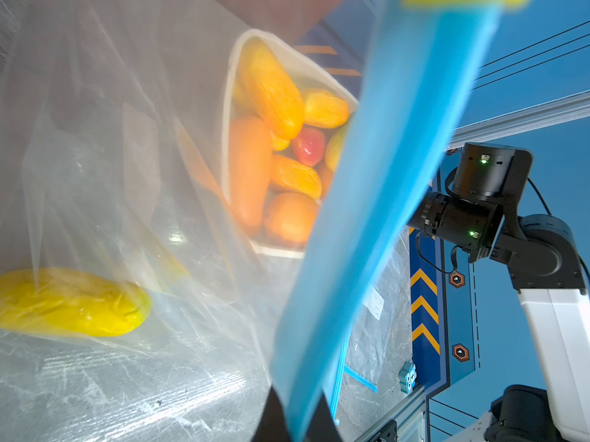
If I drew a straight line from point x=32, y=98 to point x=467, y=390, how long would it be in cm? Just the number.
105.3
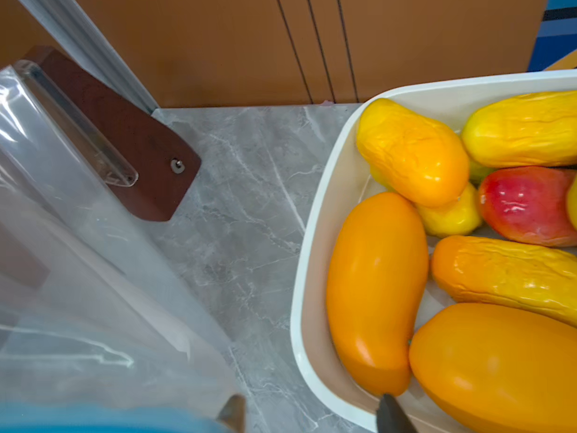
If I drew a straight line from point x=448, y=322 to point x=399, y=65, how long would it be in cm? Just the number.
31.2
